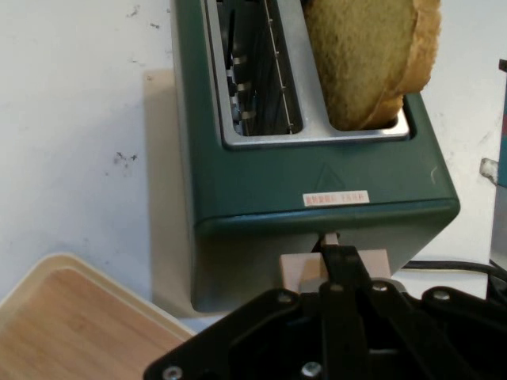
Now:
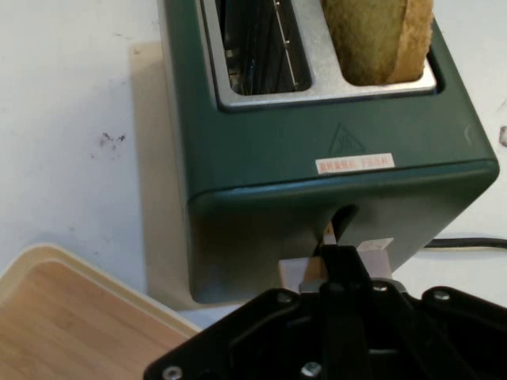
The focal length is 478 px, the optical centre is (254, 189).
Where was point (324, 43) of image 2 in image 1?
[315, 92]
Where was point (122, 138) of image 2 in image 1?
[134, 157]
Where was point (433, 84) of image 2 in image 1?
[407, 131]
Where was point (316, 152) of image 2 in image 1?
[303, 187]
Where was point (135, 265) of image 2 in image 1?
[141, 275]
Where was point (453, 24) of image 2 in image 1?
[443, 60]
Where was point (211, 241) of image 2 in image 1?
[212, 258]
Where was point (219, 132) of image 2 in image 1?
[222, 167]
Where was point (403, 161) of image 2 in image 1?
[377, 197]
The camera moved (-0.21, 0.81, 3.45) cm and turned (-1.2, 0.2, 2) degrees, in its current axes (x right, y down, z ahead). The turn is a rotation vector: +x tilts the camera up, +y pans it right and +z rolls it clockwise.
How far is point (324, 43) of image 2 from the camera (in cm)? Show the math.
In image 1: (315, 92)
Lens distortion: small
Without the rotation = (315, 92) rotated by (1.2, -0.2, -2) degrees = (310, 80)
Shift in y = 80 - 43 = 37 px
Pixels from centre = 80 - 189 = -109 px
Depth = (focal length * move down - pixels from centre * move ahead) / shift = (478 * 0.81 - (-109) * 3.45) / 37 = (387.18 - (-376.05)) / 37 = 763.23 / 37 = 20.6 cm
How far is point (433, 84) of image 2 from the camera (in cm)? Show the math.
In image 1: (407, 131)
Lens distortion: small
Without the rotation = (407, 131) rotated by (1.2, -0.2, -2) degrees = (403, 116)
Shift in y = 116 - 84 = 32 px
Pixels from centre = 116 - 189 = -73 px
Depth = (focal length * move down - pixels from centre * move ahead) / shift = (478 * 0.81 - (-73) * 3.45) / 32 = (387.18 - (-251.85)) / 32 = 639.03 / 32 = 20.0 cm
